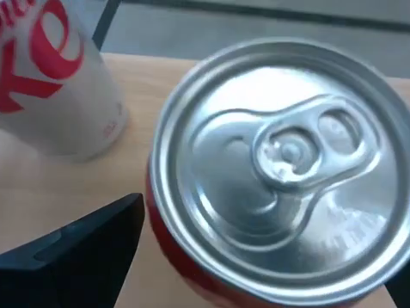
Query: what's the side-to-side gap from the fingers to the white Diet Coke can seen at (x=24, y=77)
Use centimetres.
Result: 8.6 cm left
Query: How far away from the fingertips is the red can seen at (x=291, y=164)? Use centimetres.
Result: 4.6 cm
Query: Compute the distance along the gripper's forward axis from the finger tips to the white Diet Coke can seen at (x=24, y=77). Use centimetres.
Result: 1.2 cm
